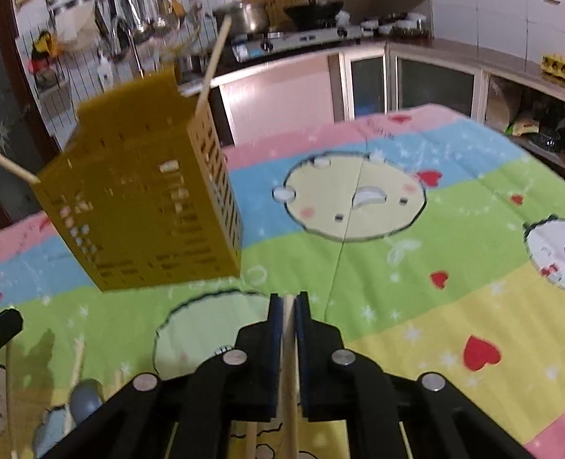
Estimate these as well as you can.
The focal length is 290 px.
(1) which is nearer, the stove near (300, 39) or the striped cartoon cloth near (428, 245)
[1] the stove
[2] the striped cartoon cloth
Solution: 2
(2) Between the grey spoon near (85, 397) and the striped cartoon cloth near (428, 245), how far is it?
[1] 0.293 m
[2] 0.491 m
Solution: 1
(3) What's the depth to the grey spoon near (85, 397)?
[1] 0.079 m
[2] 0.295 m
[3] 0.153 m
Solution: 3
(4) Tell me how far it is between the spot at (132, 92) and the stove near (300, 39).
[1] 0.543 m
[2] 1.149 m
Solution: 2
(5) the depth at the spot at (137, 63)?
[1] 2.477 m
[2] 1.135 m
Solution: 2
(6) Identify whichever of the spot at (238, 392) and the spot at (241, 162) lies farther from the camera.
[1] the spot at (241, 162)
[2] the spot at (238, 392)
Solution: 1
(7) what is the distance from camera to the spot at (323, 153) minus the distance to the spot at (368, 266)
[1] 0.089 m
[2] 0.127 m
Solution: 2
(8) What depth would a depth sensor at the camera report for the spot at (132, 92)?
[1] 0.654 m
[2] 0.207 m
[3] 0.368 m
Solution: 2
